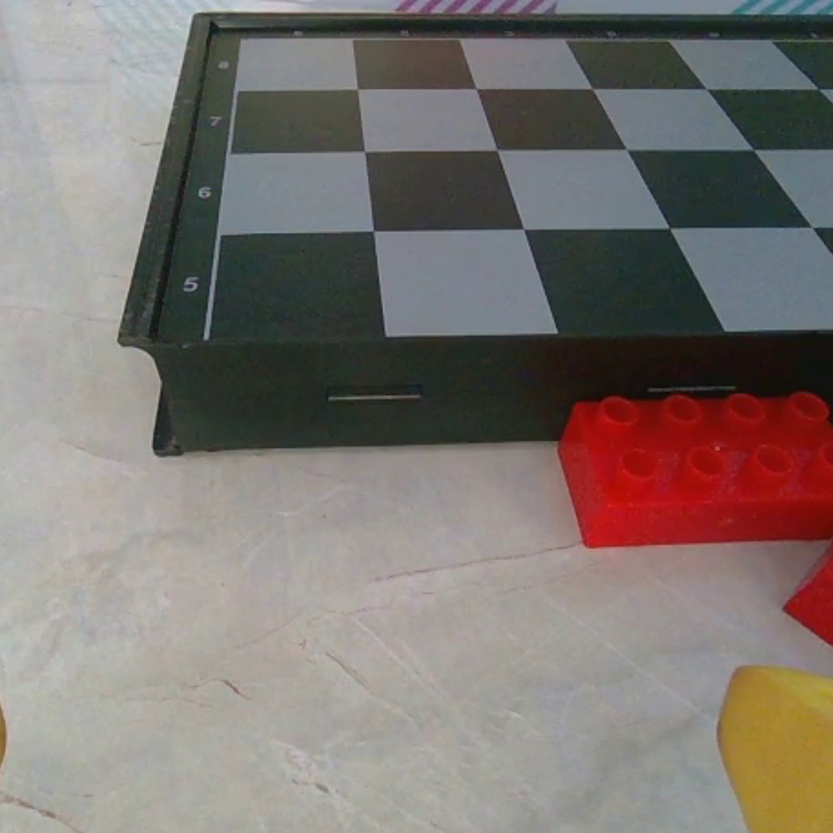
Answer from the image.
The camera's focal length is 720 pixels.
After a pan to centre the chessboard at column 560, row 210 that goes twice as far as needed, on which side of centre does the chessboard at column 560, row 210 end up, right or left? Left.
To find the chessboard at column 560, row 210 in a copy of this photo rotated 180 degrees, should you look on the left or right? Left.
